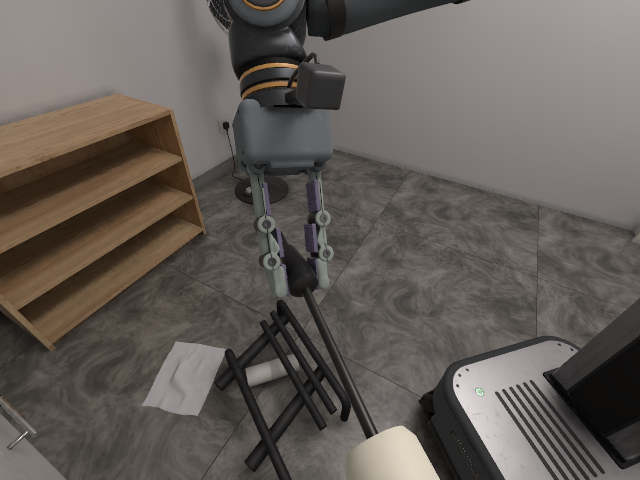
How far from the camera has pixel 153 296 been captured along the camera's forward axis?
128.0 cm

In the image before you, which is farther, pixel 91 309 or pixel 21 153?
pixel 91 309

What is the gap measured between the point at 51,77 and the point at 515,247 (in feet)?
6.899

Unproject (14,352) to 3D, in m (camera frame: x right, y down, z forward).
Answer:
(-1.065, 0.392, 1.080)

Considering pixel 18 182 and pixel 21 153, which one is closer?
pixel 21 153

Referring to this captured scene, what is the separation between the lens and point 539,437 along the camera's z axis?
719mm

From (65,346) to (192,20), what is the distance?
1505mm

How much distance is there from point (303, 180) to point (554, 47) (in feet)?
4.692

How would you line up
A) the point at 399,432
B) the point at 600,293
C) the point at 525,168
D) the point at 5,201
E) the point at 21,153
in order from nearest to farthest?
1. the point at 399,432
2. the point at 21,153
3. the point at 5,201
4. the point at 600,293
5. the point at 525,168

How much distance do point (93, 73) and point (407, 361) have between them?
1.606 m

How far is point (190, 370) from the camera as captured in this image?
1055 millimetres

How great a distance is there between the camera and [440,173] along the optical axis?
2.074m

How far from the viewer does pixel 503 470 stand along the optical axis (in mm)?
669

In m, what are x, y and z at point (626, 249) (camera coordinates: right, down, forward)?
(1.595, 0.049, 1.612)

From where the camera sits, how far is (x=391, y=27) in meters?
1.732

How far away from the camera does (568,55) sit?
145.5 centimetres

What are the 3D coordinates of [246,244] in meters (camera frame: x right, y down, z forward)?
(-0.364, 0.022, 1.535)

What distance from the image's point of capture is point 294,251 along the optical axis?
0.953ft

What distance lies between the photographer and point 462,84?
5.659ft

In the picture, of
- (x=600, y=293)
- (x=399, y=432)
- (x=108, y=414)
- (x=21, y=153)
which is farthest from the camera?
(x=600, y=293)

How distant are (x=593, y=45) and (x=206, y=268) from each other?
2.019 metres

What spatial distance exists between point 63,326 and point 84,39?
104.7cm

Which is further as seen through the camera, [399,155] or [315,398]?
[399,155]
